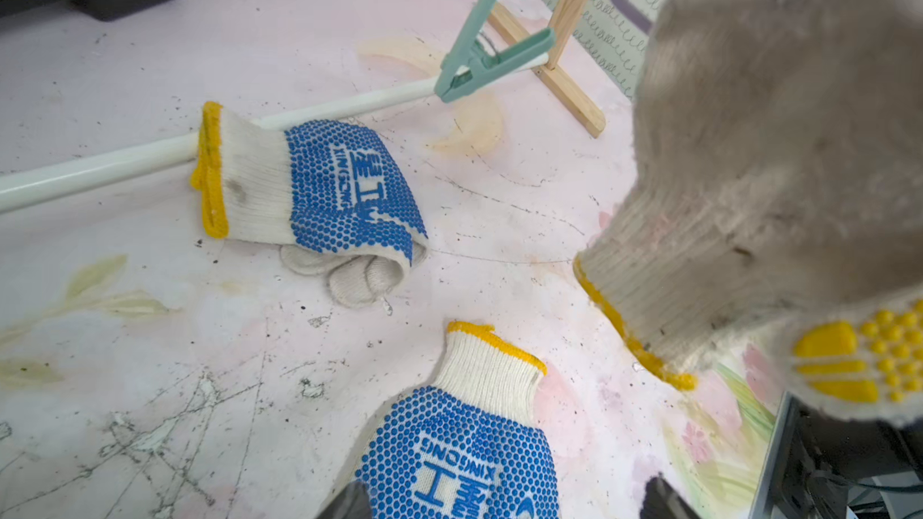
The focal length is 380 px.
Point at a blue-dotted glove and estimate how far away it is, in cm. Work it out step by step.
Location: (454, 471)
Edges: (357, 479), (555, 479)
Size in the image = 555 - 357 = 198 px
True size ≈ 11.5 cm
Depth = focal length · true size / size in the image = 380 · 11.5 / 198 = 22.1 cm
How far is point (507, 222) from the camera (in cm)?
33.6
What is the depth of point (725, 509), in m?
0.297
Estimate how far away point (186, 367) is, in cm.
18.6
